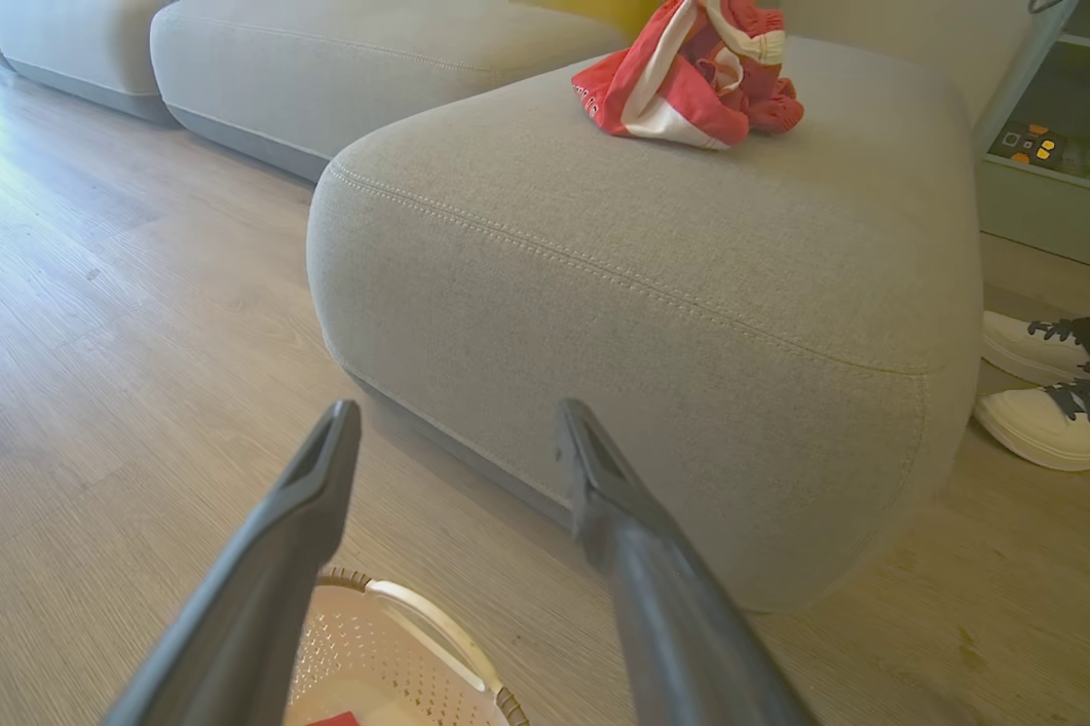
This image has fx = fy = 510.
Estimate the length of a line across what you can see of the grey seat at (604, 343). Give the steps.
True span ≈ 55.2 cm
Endpoints: (347, 372), (983, 302)
Span in the image = √((983 − 347)² + (372 − 302)²) = 640 px
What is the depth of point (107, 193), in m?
1.143
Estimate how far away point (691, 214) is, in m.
0.350
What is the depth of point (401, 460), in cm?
63.2
